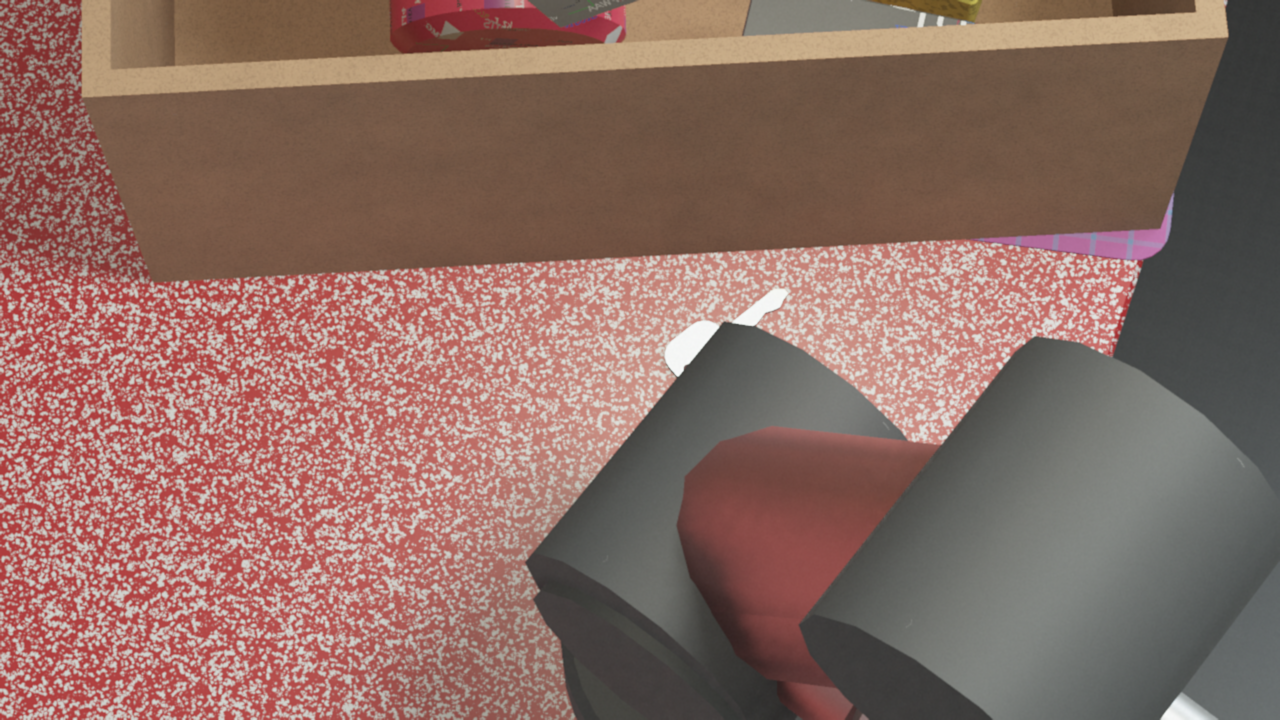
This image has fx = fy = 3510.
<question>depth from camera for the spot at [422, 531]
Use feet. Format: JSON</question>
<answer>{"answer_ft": 4.2}</answer>
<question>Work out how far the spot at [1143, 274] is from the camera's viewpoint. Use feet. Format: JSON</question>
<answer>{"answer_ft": 7.2}</answer>
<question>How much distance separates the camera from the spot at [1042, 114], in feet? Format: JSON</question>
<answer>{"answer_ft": 4.0}</answer>
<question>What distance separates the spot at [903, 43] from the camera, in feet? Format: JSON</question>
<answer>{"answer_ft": 3.8}</answer>
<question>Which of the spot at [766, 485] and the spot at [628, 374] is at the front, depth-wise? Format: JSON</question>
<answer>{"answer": "spot at [766, 485]"}</answer>
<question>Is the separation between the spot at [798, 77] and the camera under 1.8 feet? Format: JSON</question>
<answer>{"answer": false}</answer>
